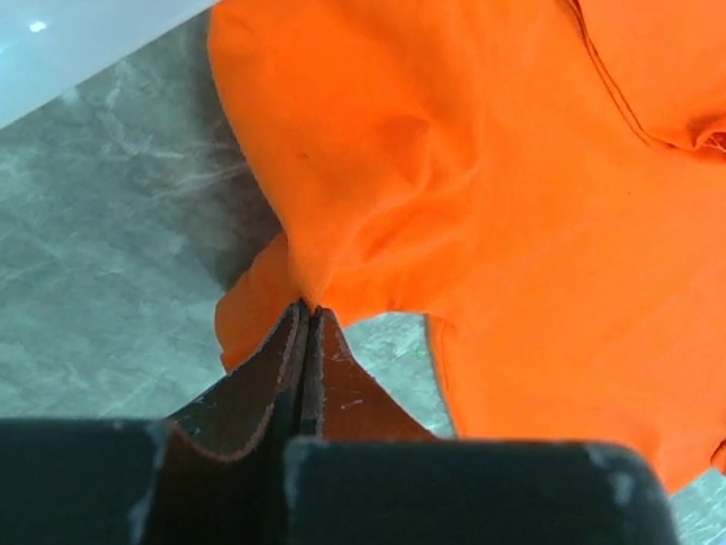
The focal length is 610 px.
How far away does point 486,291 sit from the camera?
0.975 feet

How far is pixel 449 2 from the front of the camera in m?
0.20

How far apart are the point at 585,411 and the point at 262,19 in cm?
33.5

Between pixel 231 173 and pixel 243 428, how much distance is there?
15.1 centimetres

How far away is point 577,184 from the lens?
11.34 inches

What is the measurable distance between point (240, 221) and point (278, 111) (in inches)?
2.00

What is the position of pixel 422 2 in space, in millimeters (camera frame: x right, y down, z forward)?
(19, -88, 195)

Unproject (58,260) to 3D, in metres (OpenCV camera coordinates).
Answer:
(-0.104, -0.004, 0.203)

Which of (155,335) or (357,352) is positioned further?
(357,352)

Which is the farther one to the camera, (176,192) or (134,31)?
(176,192)

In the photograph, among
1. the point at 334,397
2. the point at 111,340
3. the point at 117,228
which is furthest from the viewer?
the point at 111,340

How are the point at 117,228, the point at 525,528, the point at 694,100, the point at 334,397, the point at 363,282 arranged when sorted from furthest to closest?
the point at 694,100 > the point at 363,282 > the point at 117,228 > the point at 334,397 > the point at 525,528

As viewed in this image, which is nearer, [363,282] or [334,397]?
[334,397]

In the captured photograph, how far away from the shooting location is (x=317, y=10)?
0.623 feet

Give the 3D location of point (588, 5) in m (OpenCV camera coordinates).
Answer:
(0.083, -0.099, 0.223)

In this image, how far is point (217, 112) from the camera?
199 mm

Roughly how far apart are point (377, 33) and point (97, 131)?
9.6cm

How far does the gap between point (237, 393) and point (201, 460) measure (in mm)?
51

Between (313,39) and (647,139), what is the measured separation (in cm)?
17.7

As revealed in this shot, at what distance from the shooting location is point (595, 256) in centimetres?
32.6

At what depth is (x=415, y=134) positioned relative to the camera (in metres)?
0.22

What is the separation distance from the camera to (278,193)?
0.18 meters

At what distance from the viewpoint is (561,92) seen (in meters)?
0.25
